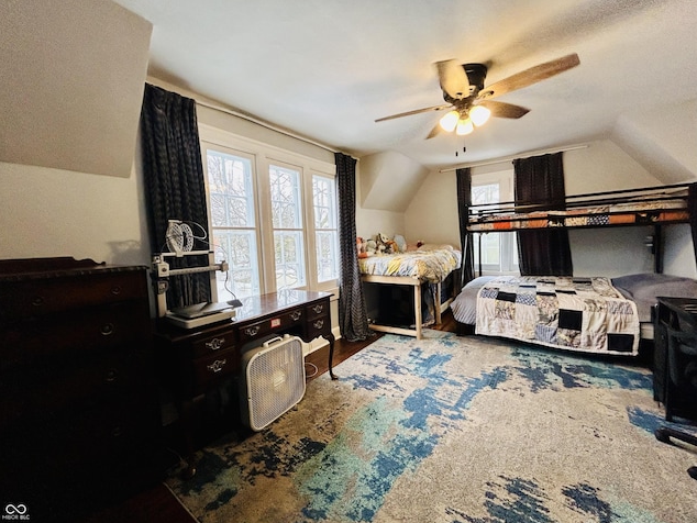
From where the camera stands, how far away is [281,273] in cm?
276

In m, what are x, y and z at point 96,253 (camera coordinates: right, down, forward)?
(-1.44, -0.05, 1.57)

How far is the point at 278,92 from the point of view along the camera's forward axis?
2.03m

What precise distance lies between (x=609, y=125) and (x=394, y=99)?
270cm

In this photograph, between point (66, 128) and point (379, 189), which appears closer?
point (66, 128)

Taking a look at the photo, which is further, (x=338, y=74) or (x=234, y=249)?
(x=234, y=249)

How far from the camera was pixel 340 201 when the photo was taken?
130 inches

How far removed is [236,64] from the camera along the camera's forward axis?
5.51 feet

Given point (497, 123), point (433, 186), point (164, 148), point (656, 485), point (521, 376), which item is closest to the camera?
point (656, 485)

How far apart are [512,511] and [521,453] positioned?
0.39 meters

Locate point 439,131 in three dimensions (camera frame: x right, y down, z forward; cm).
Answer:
(87, -125, 265)

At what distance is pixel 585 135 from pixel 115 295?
4.82 meters

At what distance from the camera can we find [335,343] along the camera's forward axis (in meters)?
3.20

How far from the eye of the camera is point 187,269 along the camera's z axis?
1630 mm

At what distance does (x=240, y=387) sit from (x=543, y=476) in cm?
168

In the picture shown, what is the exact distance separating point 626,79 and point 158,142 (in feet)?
11.0

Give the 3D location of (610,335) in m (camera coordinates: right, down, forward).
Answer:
(2.25, 0.64, 2.37)

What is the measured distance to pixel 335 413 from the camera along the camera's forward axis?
188 centimetres

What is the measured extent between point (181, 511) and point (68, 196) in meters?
1.67

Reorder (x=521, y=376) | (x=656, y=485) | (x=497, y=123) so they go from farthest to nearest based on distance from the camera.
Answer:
(x=497, y=123)
(x=521, y=376)
(x=656, y=485)

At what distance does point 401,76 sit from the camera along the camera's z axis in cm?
189

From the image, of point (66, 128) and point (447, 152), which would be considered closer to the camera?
point (66, 128)

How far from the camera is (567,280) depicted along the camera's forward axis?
3.32 m
